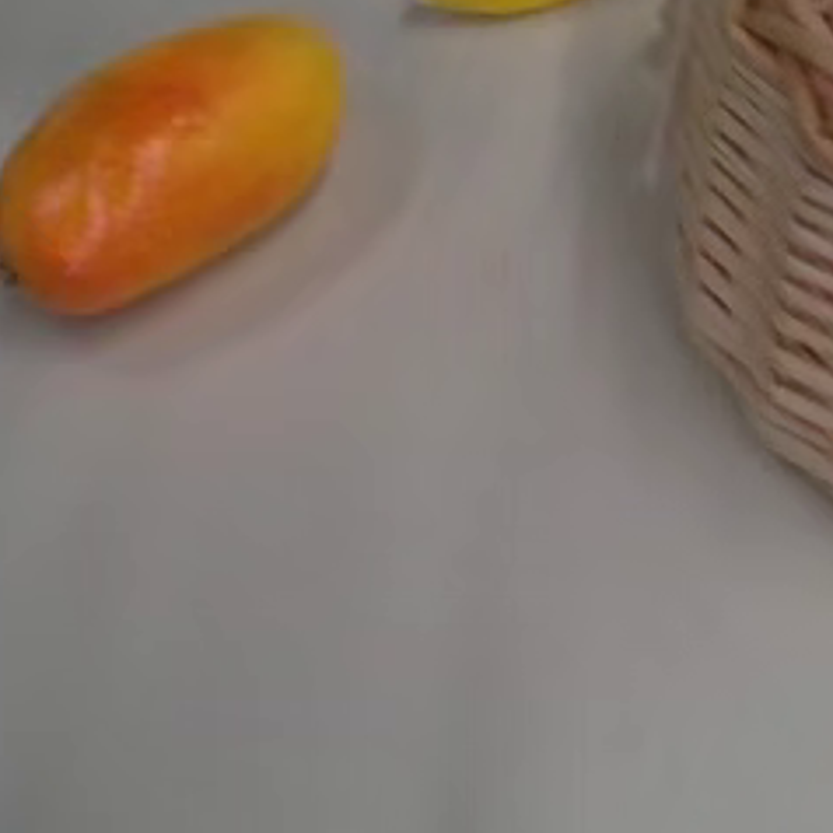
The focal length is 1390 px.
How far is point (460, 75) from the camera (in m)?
0.417
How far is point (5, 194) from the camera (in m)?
0.339
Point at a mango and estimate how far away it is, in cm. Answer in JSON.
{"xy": [190, 141], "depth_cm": 33.7}
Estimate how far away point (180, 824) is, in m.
0.281
